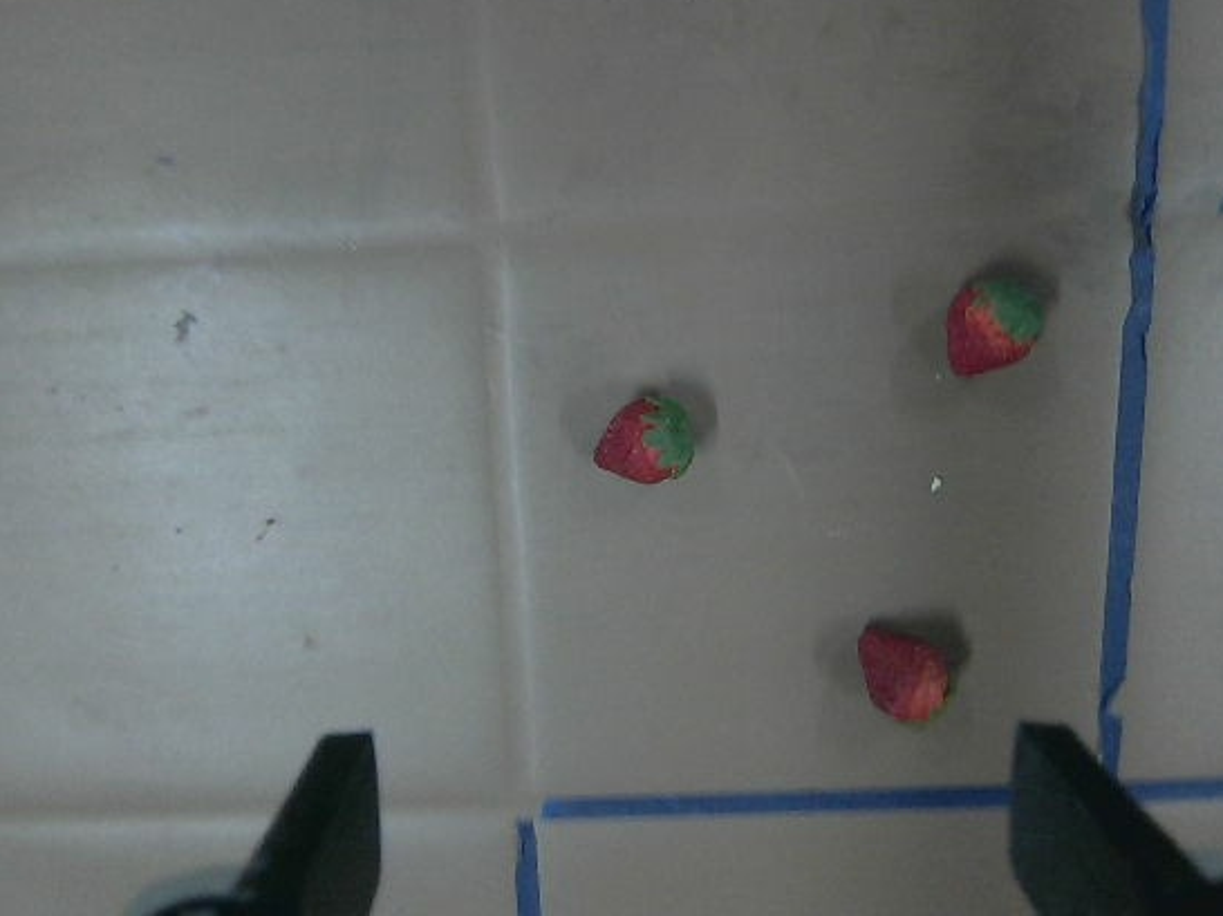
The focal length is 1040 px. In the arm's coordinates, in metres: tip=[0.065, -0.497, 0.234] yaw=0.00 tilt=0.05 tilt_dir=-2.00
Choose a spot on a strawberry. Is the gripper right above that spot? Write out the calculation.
Strawberry: pixel (643, 446)
Spot straight below the gripper: (662, 457)
Offset right in the picture ~ -0.006 m
Offset up in the picture ~ 0.004 m
Picture right, in the arm's axes = (cos(yaw), sin(yaw)) = (cos(0.00), sin(0.00)) = (1.000, 0.000)
Picture up, in the arm's axes = (-sin(yaw), cos(yaw)) = (0.000, 1.000)
Move = offset right * picture right + offset up * picture up = -0.006 * (1.000, 0.000) + 0.004 * (0.000, 1.000) = (-0.006, 0.004) m
Target = tip + move = (0.065, -0.497) + (-0.006, 0.004) = (0.059, -0.493) m
Distance to move = sqrt((-0.006)**2 + 0.004**2) = 0.007 m
Lined up (within 0.02 m)? 0.007 < 0.02, so yes
